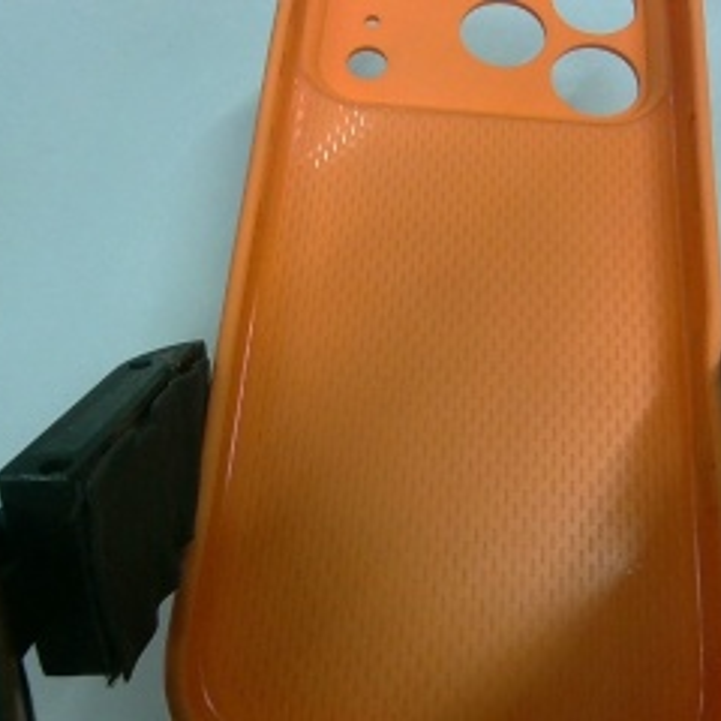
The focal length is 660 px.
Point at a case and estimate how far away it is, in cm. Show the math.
Position in the image: (470, 392)
Edge pixels: (217, 360), (719, 360)
Size in the image = 719 - 217 = 502 px
Actual size ≈ 7.0 cm
Distance = focal length * actual size / size in the image = 660 * 7.0 / 502 = 9.2 cm
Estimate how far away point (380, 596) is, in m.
0.09
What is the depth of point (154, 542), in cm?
7.6
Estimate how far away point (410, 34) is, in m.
0.12
